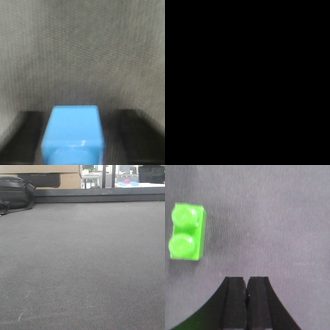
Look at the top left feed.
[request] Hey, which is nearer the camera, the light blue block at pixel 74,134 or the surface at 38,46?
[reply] The light blue block at pixel 74,134.
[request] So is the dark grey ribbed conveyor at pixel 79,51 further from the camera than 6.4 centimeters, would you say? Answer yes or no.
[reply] Yes.
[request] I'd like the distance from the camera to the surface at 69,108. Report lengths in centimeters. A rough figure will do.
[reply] 11 centimeters.
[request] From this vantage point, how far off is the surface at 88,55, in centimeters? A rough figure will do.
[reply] 11 centimeters.
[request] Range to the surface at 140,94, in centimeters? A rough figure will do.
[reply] 11 centimeters.
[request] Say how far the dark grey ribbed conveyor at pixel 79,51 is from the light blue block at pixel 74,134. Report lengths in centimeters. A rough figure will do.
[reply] 5 centimeters.
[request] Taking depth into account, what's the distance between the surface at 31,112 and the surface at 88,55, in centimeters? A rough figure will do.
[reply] 5 centimeters.
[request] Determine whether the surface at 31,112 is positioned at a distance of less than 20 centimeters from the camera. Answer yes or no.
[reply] Yes.
